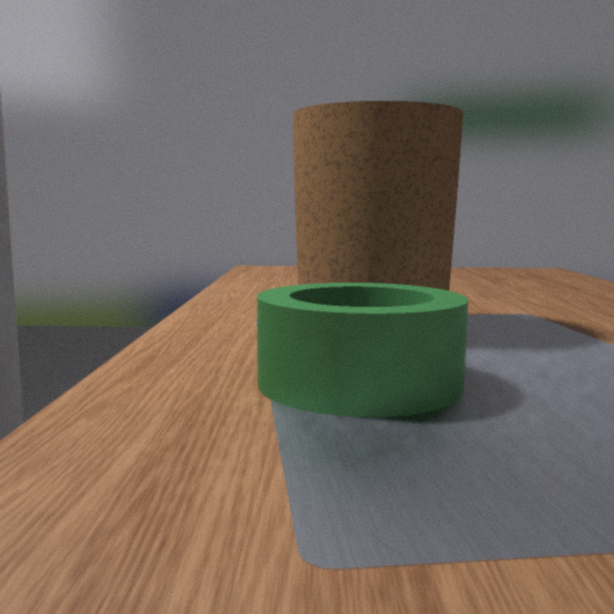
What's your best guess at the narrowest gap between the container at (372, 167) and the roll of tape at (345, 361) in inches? 1.4
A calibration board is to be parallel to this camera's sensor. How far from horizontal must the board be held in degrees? 81
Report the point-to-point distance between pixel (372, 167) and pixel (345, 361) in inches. 6.7
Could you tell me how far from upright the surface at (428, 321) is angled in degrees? 0
